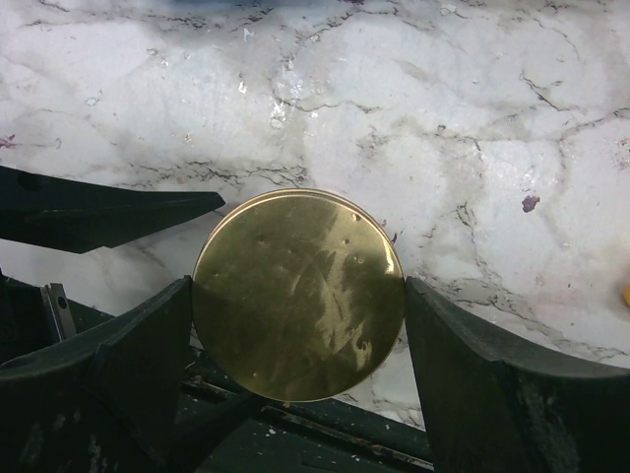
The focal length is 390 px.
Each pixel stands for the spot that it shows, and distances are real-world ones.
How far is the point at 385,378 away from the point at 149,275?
147 millimetres

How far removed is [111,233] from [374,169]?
0.131 m

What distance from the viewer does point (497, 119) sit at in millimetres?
195

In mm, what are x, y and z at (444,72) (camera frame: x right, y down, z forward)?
(64, -84, 194)

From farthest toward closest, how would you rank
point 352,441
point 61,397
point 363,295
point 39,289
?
point 352,441, point 39,289, point 363,295, point 61,397

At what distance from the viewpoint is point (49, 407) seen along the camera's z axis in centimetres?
6.1

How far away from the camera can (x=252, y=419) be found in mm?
231

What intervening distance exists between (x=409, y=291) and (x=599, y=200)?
13.3cm

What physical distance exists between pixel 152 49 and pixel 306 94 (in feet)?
0.284

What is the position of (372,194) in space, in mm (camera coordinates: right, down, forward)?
(29, -24, 205)

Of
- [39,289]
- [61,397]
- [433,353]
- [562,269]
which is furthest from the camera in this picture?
[562,269]

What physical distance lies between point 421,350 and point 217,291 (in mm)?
73

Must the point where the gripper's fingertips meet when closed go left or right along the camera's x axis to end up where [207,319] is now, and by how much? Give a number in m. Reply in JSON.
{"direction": "left", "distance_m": 0.035}

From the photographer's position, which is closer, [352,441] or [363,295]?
[363,295]

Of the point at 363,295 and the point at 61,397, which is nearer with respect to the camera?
the point at 61,397

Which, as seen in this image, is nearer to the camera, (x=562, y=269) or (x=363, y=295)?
(x=363, y=295)

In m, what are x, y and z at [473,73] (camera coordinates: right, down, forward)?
(0.079, -0.083, 0.193)

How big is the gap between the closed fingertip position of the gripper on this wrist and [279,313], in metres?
0.014

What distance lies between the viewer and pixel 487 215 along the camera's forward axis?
202mm

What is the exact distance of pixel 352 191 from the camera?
20.5cm

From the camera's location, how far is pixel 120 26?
0.204 m

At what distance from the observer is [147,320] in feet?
0.333

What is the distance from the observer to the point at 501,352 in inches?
3.10

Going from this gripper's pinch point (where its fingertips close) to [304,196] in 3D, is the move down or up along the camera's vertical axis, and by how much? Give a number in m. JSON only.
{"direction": "up", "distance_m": 0.035}

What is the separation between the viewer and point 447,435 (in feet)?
0.315

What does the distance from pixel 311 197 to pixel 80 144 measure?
156mm

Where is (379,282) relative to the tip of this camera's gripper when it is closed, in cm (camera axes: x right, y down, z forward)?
(2.8, -0.4, -0.9)
